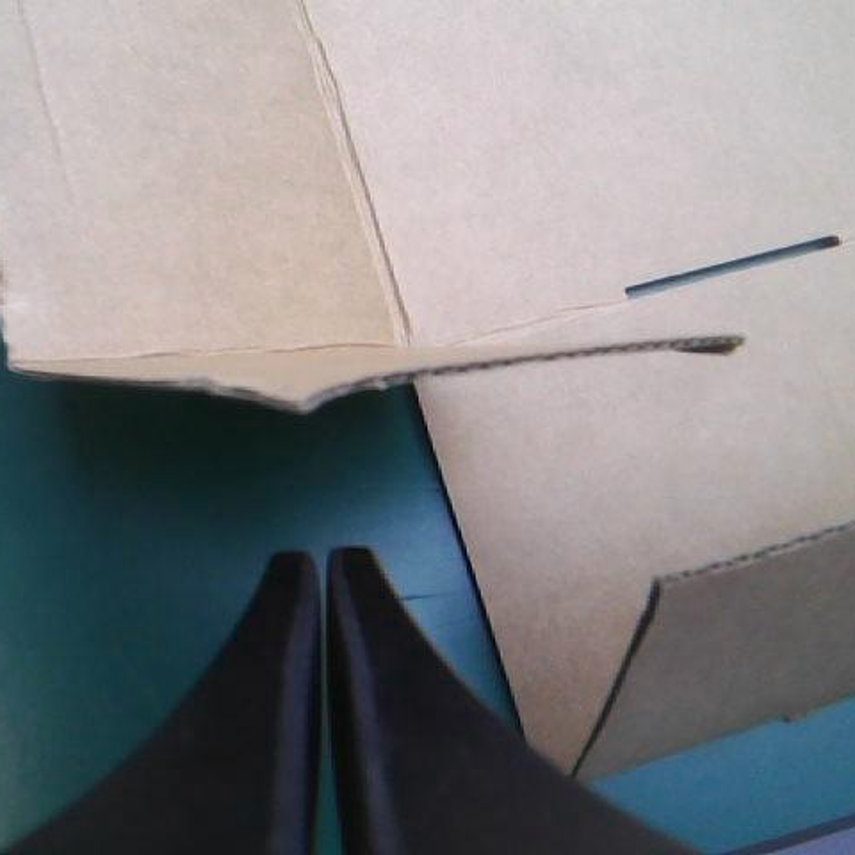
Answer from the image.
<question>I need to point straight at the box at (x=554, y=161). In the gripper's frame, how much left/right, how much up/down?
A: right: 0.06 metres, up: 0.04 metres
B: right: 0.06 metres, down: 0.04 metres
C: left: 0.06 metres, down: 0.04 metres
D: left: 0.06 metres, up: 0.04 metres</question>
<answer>A: right: 0.06 metres, up: 0.04 metres</answer>
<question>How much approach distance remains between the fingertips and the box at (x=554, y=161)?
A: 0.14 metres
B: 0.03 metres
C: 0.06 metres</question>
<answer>A: 0.14 metres</answer>
